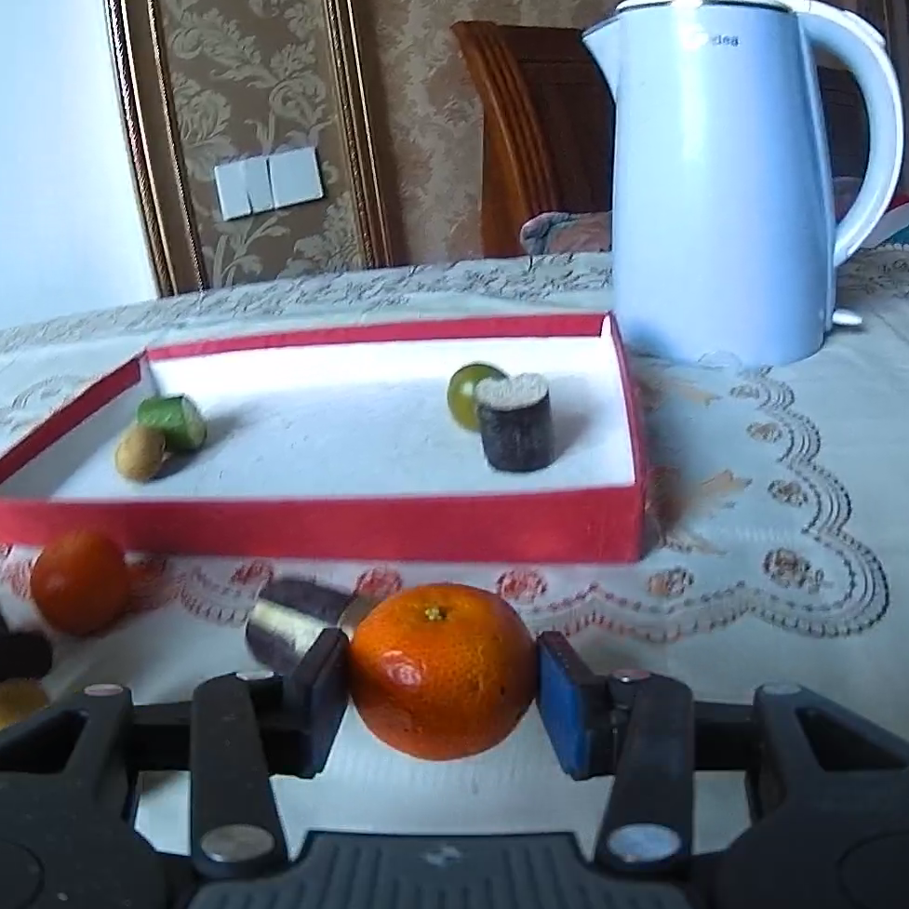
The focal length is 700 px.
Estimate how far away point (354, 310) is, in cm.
57.9
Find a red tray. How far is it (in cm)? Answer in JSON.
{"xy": [334, 451], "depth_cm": 34.6}
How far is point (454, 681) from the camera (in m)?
0.12
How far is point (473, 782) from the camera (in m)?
0.17
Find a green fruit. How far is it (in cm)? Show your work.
Position in the image: (463, 383)
Edge pixels: (455, 420), (484, 364)
Apparent size = sqrt((484 - 455)^2 + (420 - 364)^2) = 63 px
True size: about 3.0 cm
Depth = focal length * true size / apparent size = 700 * 3.0 / 63 = 33.3 cm
